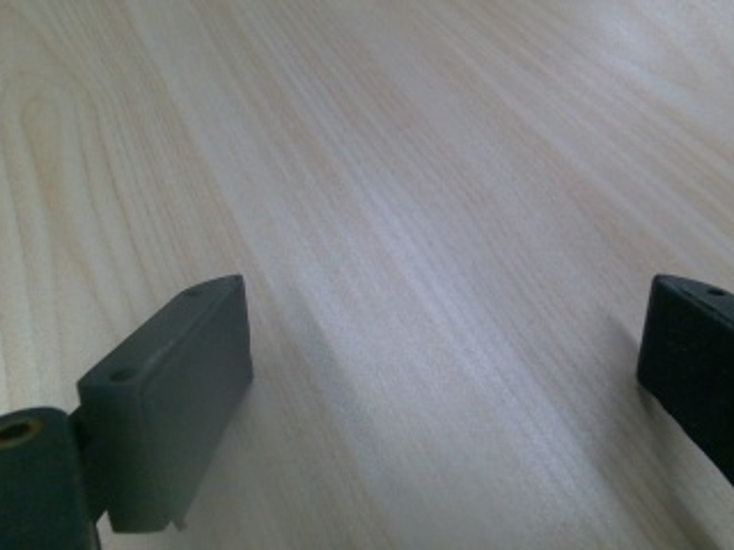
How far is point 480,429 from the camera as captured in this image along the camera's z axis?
9.6 centimetres

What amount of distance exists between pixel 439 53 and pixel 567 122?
0.145 ft

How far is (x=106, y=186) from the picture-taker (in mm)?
131

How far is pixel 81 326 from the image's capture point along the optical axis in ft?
0.370

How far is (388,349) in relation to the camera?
10.5 cm

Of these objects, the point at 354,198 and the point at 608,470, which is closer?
the point at 608,470

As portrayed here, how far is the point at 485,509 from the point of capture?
89 millimetres

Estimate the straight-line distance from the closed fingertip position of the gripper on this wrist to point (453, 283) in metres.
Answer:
0.005

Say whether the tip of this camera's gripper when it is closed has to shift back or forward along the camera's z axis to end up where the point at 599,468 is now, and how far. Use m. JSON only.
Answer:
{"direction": "back", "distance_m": 0.021}

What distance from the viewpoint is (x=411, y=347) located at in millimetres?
105

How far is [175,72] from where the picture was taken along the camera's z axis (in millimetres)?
151

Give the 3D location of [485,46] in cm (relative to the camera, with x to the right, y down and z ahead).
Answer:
(3.6, -6.9, 14.9)

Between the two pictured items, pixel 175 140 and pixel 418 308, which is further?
pixel 175 140

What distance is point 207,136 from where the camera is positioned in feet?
0.452

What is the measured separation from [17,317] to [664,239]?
149 mm

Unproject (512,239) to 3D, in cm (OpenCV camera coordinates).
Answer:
(3.5, -0.8, 11.6)

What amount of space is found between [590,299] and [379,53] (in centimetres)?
9.5

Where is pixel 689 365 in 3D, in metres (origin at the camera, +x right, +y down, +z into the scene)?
(0.048, 0.014, 0.071)

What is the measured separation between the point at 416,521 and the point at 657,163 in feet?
0.343

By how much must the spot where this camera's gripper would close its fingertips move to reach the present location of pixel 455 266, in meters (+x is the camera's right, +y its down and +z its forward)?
(0.004, -0.008, 0.002)

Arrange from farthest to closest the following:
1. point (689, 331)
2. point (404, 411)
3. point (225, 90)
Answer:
point (225, 90) → point (404, 411) → point (689, 331)

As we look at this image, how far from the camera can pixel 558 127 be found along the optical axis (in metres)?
0.132

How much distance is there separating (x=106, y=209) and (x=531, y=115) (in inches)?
4.46

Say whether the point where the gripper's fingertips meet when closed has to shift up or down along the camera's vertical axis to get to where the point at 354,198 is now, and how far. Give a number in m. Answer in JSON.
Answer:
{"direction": "up", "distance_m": 0.026}

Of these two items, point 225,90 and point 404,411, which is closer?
point 404,411

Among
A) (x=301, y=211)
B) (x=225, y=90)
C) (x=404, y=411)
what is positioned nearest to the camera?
(x=404, y=411)
